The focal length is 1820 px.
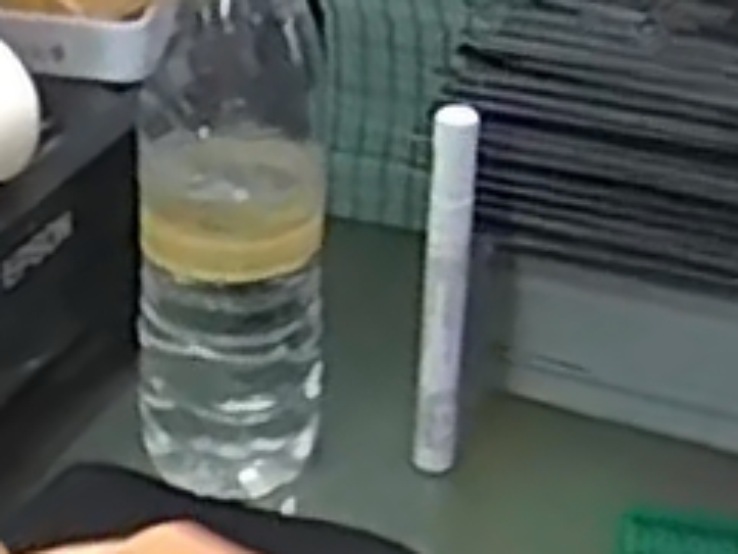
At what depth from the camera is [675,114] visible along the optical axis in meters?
0.631

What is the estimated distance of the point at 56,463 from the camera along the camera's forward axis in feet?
2.182

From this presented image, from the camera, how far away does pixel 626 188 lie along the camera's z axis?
65.6cm

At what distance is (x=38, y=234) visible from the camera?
2.022 ft

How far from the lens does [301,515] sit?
25.35 inches

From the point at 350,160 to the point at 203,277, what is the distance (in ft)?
0.799

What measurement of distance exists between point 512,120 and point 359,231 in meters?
0.179

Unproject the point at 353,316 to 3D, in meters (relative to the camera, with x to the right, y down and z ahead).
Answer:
(-0.007, 0.018, 0.808)

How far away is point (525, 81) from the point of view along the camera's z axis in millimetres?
655

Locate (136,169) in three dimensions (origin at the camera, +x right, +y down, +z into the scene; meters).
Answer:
(-0.078, -0.036, 0.620)

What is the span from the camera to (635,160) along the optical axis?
648 millimetres

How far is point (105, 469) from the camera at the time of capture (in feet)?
2.179

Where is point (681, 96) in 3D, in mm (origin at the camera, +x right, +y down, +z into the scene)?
(108, -63, 627)

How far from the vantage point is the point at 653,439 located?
2.304 feet

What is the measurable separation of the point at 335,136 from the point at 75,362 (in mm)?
233
